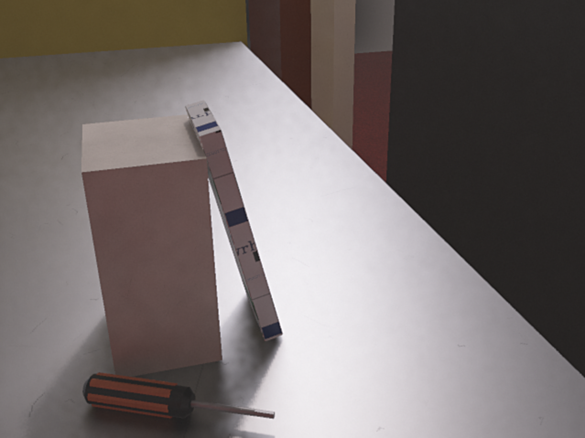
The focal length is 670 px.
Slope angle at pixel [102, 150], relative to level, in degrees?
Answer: Roughly 0°.
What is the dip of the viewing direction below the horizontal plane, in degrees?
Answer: Roughly 26°.
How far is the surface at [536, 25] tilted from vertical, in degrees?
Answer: Roughly 0°.
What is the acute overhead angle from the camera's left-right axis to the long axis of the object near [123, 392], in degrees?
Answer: Roughly 13°.
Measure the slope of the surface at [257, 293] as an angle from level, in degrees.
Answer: Roughly 90°.
